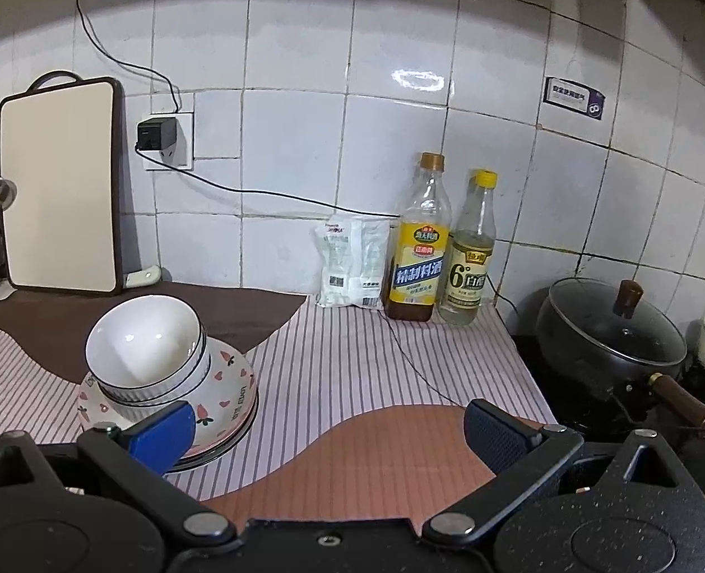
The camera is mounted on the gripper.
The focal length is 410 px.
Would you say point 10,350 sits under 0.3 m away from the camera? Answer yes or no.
no
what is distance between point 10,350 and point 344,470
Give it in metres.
0.509 m
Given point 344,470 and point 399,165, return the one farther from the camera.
point 399,165
